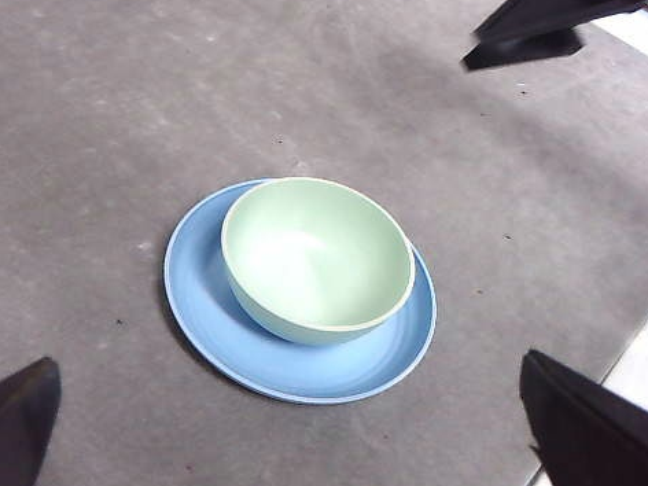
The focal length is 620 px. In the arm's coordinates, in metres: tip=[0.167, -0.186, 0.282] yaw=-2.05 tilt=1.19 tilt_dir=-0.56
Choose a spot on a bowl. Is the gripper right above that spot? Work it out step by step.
Bowl: at (317, 254)
Going straight down, the gripper lands: below the picture
Offset right in the picture ≈ 0.062 m
Offset up in the picture ≈ 0.270 m
Picture right, in the arm's axes = (cos(yaw), sin(yaw)) = (cos(-2.05), sin(-2.05)) = (-0.461, -0.887)
Picture up, in the arm's axes = (-sin(yaw), cos(yaw)) = (0.887, -0.461)
Move = offset right * picture right + offset up * picture up = 0.062 * (-0.461, -0.887) + 0.270 * (0.887, -0.461) = (0.211, -0.179) m
Goal = tip + move = (0.167, -0.186) + (0.211, -0.179) = (0.378, -0.365) m
Distance to move = sqrt(0.211^2 + (-0.179)^2) = 0.277 m
Lined up (within 0.02 m)? 0.277 >= 0.02, so no
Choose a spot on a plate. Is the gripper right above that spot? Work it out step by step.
Plate: at (257, 365)
Going straight down, the gripper lands: below the picture
Offset right in the picture ≈ 0.020 m
Offset up in the picture ≈ 0.168 m
Picture right, in the arm's axes = (cos(yaw), sin(yaw)) = (cos(-2.05), sin(-2.05)) = (-0.461, -0.887)
Picture up, in the arm's axes = (-sin(yaw), cos(yaw)) = (0.887, -0.461)
Move = offset right * picture right + offset up * picture up = 0.020 * (-0.461, -0.887) + 0.168 * (0.887, -0.461) = (0.140, -0.095) m
Goal = tip + move = (0.167, -0.186) + (0.140, -0.095) = (0.307, -0.281) m
Distance to move = sqrt(0.140^2 + (-0.095)^2) = 0.169 m
Lined up (within 0.02 m)? 0.169 >= 0.02, so no
